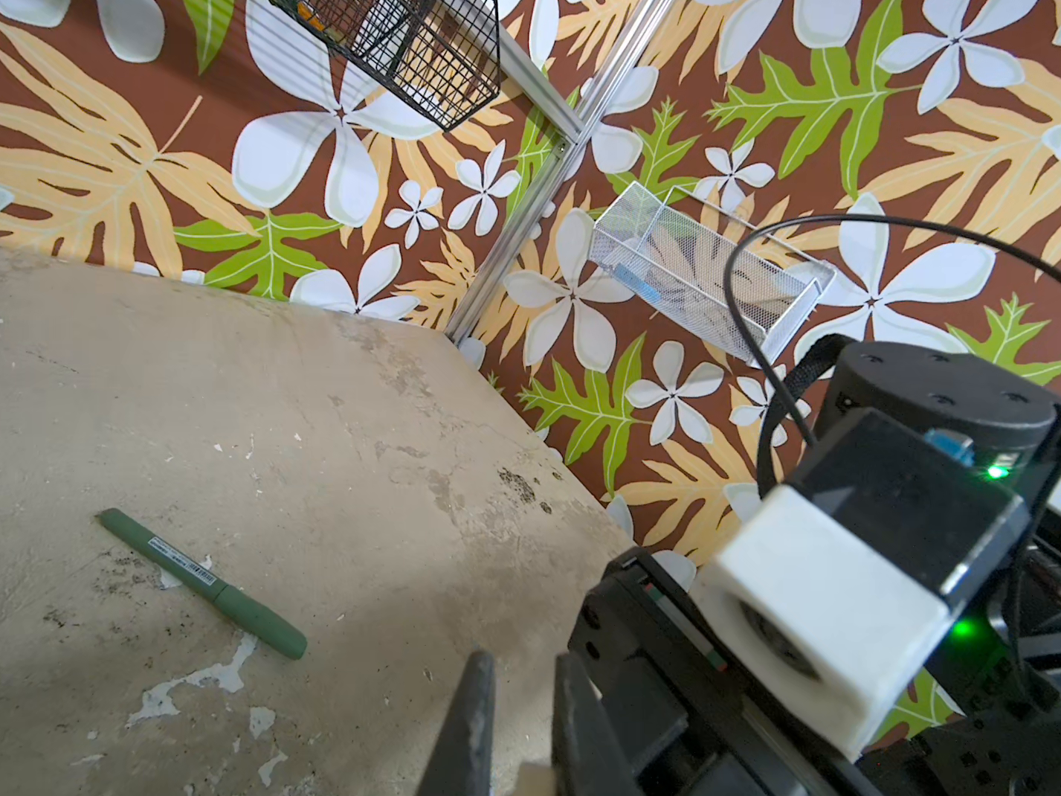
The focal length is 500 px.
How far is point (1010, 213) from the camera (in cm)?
55.4
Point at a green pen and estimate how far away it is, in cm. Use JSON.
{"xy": [230, 599], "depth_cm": 29.2}
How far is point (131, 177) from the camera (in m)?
0.472
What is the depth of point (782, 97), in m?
0.677
